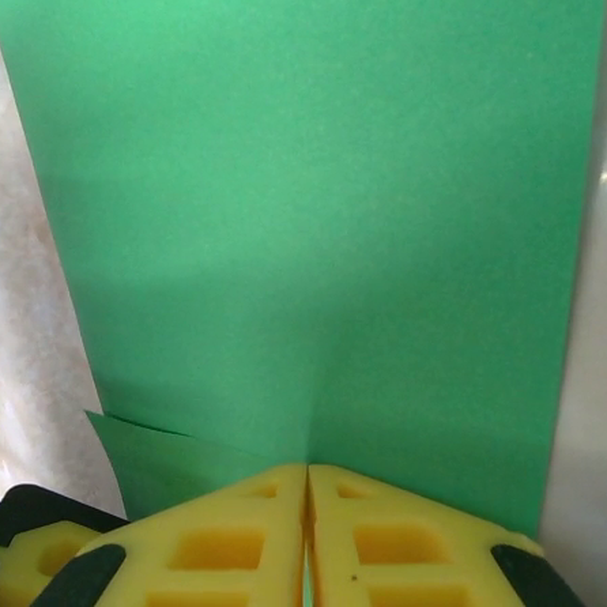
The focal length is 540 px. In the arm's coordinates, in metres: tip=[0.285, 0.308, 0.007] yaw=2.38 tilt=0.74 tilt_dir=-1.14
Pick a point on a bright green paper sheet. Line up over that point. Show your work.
Bright green paper sheet: at (310, 161)
Going straight down, the gripper lands at: (314, 487)
Gap right in the picture ≈ 0.002 m
Gap up in the picture ≈ 0.056 m
Picture right, in the arm's axes = (cos(yaw), sin(yaw)) = (cos(2.38), sin(2.38)) = (-0.724, 0.690)
Picture up, in the arm's axes = (-sin(yaw), cos(yaw)) = (-0.690, -0.724)
Move = gap right * picture right + gap up * picture up = 0.002 * (-0.724, 0.690) + 0.056 * (-0.690, -0.724) = (-0.040, -0.039) m
New position = tip + move = (0.285, 0.308) + (-0.040, -0.039) = (0.245, 0.269) m
Distance to move = sqrt((-0.040)^2 + (-0.039)^2) = 0.056 m
Lined up before the move (within 0.02 m)? 0.056 >= 0.02, so no
